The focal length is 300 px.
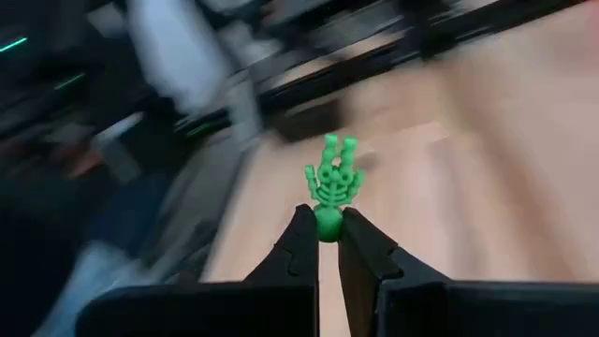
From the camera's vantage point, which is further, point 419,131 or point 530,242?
point 419,131

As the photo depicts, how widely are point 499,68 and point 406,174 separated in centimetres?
22.3

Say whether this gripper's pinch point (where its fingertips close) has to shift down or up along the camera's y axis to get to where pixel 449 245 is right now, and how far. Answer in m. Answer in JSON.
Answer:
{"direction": "down", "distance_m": 0.056}

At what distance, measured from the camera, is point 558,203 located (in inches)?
10.75

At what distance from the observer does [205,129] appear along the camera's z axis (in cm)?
74.9

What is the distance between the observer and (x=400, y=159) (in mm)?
402

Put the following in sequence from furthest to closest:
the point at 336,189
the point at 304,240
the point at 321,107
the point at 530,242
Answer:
the point at 321,107 > the point at 530,242 > the point at 336,189 > the point at 304,240

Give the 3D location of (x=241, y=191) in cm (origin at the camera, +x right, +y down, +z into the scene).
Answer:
(-10.7, 3.9, 51.5)

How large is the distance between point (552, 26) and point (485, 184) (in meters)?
0.31

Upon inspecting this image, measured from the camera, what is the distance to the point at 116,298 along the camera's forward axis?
34mm

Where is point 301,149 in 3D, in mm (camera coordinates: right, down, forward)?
(-6, -33, 521)

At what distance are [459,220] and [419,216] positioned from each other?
39mm

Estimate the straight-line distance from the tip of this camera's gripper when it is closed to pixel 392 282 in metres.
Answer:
0.05

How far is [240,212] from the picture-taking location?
47.9 cm

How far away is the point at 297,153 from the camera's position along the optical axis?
51.8 cm

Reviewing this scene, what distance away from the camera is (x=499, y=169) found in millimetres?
324

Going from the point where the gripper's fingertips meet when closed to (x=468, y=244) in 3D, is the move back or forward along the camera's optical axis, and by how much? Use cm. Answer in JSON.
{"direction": "forward", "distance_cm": 17.6}

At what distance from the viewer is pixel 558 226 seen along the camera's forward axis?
26.1 cm

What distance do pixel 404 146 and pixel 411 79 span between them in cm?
16.5

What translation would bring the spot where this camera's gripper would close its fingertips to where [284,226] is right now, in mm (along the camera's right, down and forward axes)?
(-38, 60, 304)

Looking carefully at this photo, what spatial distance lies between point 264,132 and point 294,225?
543 millimetres

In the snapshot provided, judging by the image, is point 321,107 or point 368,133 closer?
point 368,133

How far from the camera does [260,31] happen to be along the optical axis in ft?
1.83

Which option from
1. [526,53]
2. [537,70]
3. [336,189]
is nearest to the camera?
[336,189]

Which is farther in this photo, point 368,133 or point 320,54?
point 320,54

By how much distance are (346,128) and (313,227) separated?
43.1 cm

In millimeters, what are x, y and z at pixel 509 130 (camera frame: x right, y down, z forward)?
(240, -44, 353)
